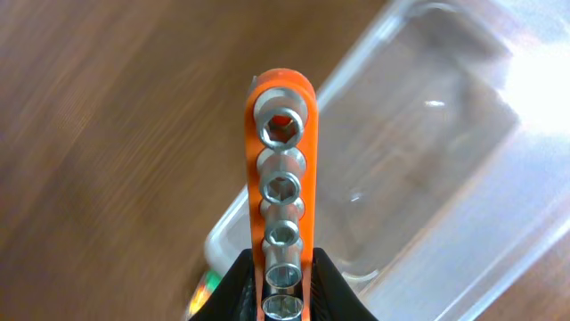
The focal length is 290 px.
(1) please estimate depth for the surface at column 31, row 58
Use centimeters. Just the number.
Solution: 30.5
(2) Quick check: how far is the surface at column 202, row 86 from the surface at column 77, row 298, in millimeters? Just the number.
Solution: 287
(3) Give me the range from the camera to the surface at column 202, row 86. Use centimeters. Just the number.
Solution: 29.9
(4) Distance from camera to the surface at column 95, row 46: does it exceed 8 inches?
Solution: yep
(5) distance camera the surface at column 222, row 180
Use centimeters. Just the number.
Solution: 30.9
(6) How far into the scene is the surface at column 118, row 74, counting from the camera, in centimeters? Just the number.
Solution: 30.2
